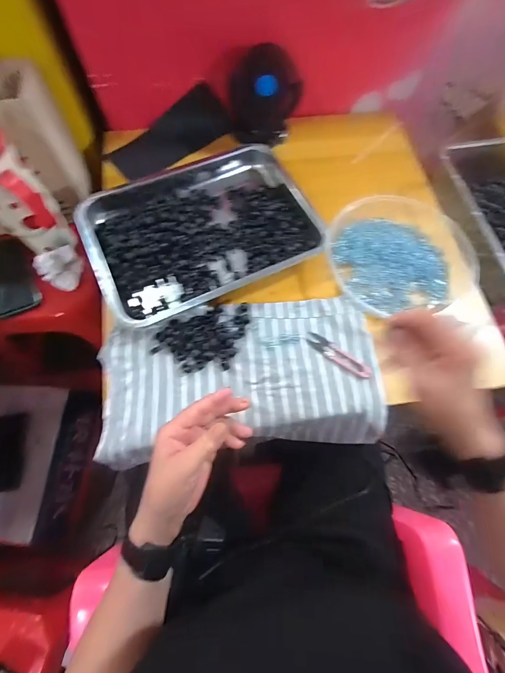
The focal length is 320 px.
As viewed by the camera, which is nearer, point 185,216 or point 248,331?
point 248,331

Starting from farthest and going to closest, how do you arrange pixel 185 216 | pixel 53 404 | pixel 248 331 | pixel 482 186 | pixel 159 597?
pixel 53 404 → pixel 482 186 → pixel 185 216 → pixel 248 331 → pixel 159 597

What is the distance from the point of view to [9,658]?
53.0 cm

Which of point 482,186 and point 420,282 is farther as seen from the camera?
point 482,186

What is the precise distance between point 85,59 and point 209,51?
243 mm

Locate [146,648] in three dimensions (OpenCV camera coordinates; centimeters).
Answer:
(-10.2, 29.9, 30.5)

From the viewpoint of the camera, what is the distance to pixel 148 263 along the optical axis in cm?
50.0

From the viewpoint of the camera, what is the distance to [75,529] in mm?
808

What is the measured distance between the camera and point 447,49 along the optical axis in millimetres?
637

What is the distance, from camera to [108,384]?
44.0 cm

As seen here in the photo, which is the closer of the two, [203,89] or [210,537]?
[210,537]

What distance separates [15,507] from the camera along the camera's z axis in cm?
67.3

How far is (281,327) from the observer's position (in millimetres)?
479

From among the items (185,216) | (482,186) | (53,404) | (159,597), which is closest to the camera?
(159,597)

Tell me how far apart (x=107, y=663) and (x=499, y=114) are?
3.750 feet

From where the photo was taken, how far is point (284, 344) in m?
0.470

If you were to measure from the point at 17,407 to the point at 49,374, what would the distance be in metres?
0.109

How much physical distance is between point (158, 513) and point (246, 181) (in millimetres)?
527

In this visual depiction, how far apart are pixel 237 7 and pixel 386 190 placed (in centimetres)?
45.0

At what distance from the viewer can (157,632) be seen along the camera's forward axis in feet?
1.029

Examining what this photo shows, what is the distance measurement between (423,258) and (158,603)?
22.67 inches

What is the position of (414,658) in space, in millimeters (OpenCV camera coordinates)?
(141, 281, 278)

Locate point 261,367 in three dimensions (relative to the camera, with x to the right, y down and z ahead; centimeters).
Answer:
(1.3, 4.4, 45.6)
